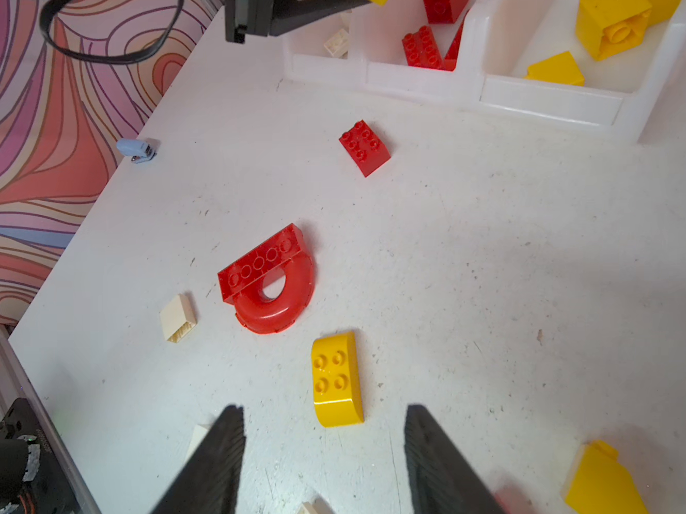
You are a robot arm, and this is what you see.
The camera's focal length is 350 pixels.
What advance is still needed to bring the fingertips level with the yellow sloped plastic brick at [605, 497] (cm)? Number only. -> 3.3
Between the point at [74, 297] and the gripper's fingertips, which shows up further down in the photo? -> The gripper's fingertips
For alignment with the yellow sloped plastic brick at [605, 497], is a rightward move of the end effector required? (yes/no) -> Yes
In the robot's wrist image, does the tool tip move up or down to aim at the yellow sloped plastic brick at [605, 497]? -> down
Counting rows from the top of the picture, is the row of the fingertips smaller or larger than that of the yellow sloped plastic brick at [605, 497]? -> Smaller
